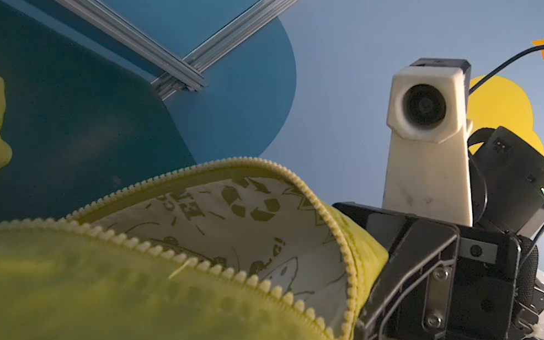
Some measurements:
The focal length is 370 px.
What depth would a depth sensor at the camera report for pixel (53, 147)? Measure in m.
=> about 0.486 m
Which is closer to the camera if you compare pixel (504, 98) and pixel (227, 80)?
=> pixel (504, 98)
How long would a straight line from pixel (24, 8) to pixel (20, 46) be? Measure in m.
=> about 0.092 m
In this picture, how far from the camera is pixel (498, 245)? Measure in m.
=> about 0.175 m
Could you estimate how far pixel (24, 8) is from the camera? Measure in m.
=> about 0.599 m
